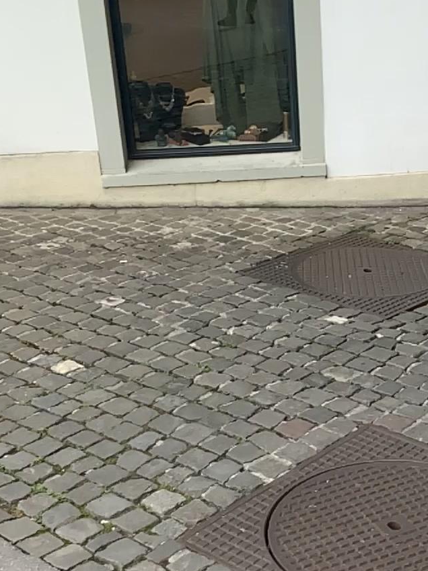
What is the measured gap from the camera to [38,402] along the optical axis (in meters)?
3.51

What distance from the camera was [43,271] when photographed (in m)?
4.69

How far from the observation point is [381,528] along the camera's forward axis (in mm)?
2692

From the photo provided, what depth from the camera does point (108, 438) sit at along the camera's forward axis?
325 cm

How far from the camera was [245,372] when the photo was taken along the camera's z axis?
3.65 meters

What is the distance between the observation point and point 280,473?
2994 millimetres
